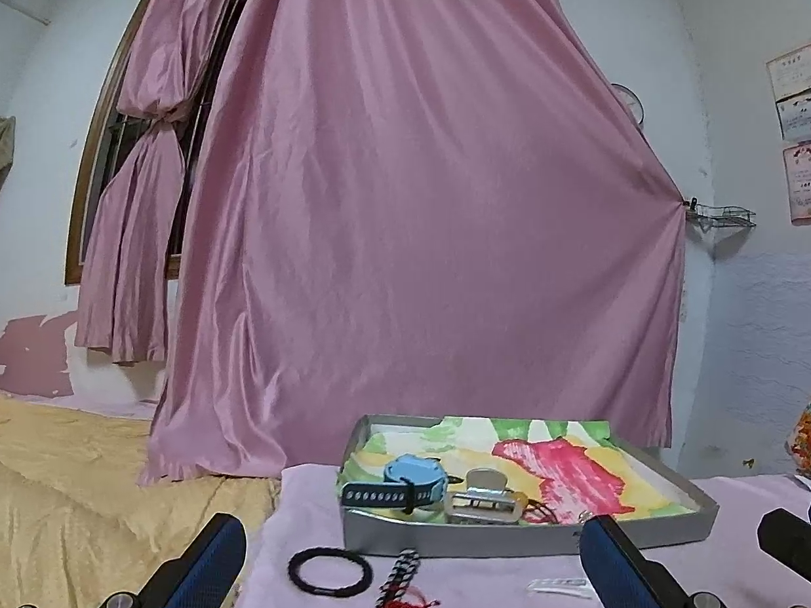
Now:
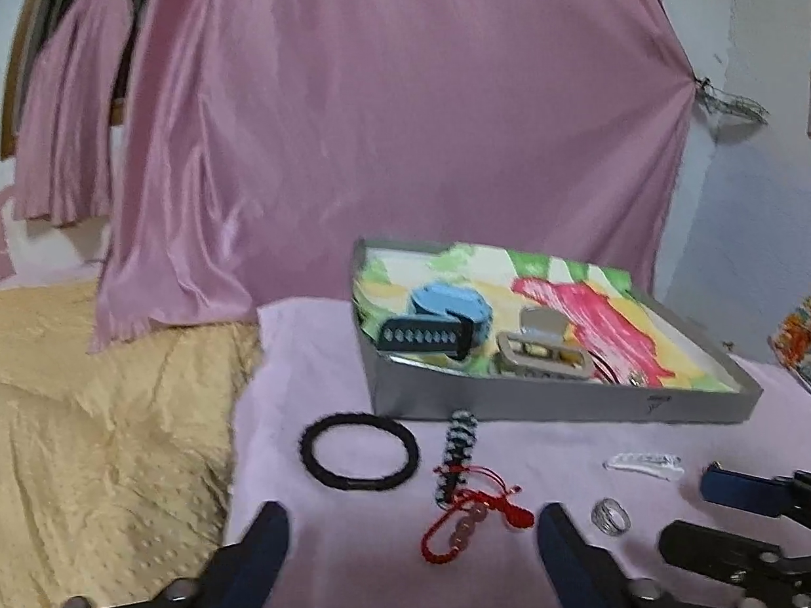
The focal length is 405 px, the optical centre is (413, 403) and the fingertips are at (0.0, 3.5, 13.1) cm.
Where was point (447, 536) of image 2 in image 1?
out of view
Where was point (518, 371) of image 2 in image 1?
[454, 520]
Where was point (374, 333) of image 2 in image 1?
[340, 494]
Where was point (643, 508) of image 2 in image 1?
out of view
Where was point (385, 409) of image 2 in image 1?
[354, 547]
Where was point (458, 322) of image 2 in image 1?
[405, 486]
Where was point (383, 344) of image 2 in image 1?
[347, 501]
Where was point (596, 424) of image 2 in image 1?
[528, 559]
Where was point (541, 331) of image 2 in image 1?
[483, 488]
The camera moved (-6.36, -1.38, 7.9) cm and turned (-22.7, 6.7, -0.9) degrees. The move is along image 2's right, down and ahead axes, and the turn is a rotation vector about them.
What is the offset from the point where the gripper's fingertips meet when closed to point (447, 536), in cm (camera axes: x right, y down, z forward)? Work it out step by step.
Same point in image 1: out of view, so can't triangulate
Depth ≈ 15.8 cm
Right of the camera ≈ 1.4 cm
Down from the camera ≈ 5.4 cm
From the fingertips = (right, down, depth) − fingertips = (1.4, 5.4, 15.8) − (0.0, 3.5, 13.1) = (1.4, 1.9, 2.7) cm
Between the fingers? no
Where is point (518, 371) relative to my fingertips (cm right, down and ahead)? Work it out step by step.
Same point in image 1: (454, 520)
Lens distortion: small
Corrected for the turn = (454, 520) rotated by (22.7, -6.7, 0.9) degrees = (405, 356)
Parallax in x = 405 − 518 = -113 px
Pixels from centre = 405 − 413 = -8 px
Depth = (focal length × move right − pixels from centre × move ahead) ÷ parallax = (405 × (-6.36) − (-8) × 7.9) ÷ (-113) = (-2575.8 − (-63.2)) ÷ (-113) = -2512.6 ÷ (-113) = 22.2 cm
Right of the camera = (x − centre x) × depth ÷ focal length = (518 − 413) × 22.2 ÷ 405 = 5.8 cm
Down from the camera = (y − centre y) × depth ÷ focal length = (371 − 403) × 22.2 ÷ 405 = -1.8 cm
From the fingertips = (right, down, depth) − fingertips = (5.8, -1.8, 22.2) − (0.0, 3.5, 13.1) = (5.8, -5.3, 9.1) cm
Between the fingers? no
